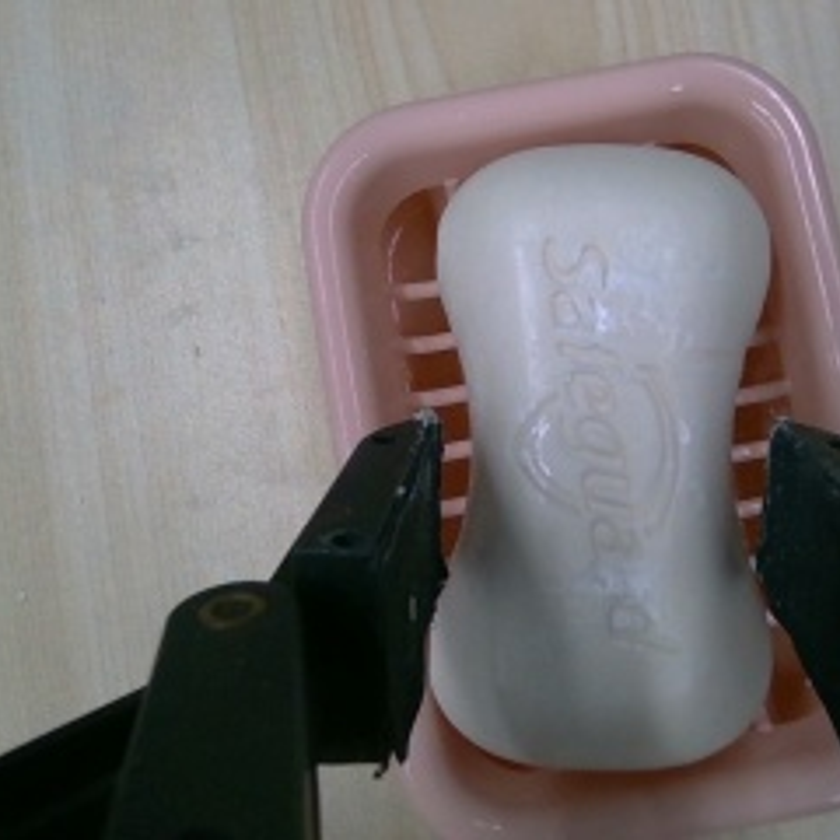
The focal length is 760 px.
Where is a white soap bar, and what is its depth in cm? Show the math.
Pixel: (603, 638)
Opposite edges: (600, 148), (600, 768)
Size in pixels = 768 - 148 = 620 px
Real size: about 7.3 cm
Depth = focal length * real size / size in pixels = 760 * 7.3 / 620 = 8.9 cm
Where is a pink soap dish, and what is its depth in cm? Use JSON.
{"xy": [694, 103], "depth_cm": 12.3}
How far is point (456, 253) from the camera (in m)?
0.09
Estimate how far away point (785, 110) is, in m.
0.12
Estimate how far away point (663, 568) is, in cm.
8.5
